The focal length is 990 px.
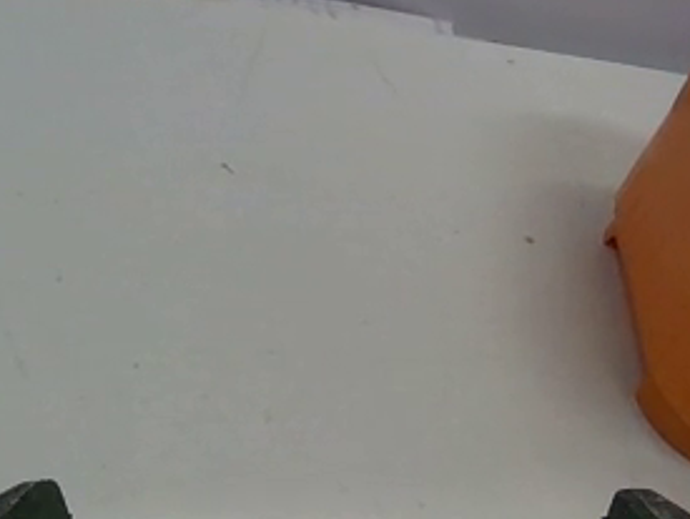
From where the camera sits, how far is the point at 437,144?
698mm

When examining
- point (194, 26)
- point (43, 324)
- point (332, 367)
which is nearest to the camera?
point (43, 324)

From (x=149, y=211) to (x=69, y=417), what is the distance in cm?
14.4

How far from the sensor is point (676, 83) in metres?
0.88

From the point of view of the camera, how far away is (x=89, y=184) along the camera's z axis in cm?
55.7

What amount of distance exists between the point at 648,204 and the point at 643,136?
20.4cm

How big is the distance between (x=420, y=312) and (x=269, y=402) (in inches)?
4.83

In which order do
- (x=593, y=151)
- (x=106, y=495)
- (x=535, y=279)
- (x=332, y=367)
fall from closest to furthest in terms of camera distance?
(x=106, y=495) → (x=332, y=367) → (x=535, y=279) → (x=593, y=151)

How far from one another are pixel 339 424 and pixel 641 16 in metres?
0.56

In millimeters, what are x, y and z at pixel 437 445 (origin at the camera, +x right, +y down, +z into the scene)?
(49, 99, 514)

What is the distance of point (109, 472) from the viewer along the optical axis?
439 millimetres

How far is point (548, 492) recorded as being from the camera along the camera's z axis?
0.52 m

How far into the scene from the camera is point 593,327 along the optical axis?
0.62 meters

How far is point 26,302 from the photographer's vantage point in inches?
19.20

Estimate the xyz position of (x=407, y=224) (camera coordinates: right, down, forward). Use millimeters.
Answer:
(40, -20, 628)

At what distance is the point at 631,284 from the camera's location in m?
0.62

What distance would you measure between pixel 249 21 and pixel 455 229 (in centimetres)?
21.7

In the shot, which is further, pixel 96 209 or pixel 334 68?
pixel 334 68

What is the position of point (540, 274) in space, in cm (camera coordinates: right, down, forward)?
(12.7, 1.1, 64.0)

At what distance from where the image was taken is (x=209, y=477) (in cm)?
45.5

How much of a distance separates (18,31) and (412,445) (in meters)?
0.35

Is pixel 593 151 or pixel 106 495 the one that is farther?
pixel 593 151

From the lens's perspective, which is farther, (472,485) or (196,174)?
(196,174)
